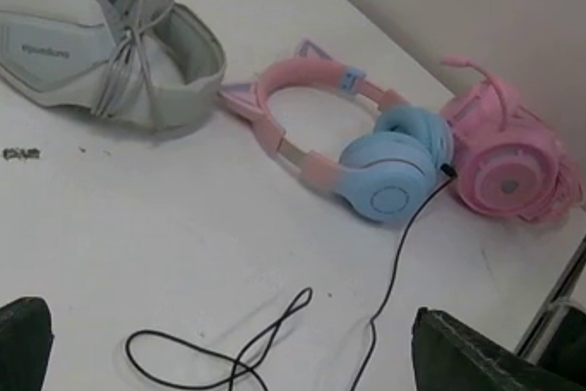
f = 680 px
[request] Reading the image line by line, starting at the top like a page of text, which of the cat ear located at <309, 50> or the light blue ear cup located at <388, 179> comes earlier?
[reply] The cat ear.
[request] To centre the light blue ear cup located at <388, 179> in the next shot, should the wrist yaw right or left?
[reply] Right.
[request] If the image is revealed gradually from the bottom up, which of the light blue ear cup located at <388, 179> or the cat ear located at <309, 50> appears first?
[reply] The light blue ear cup.
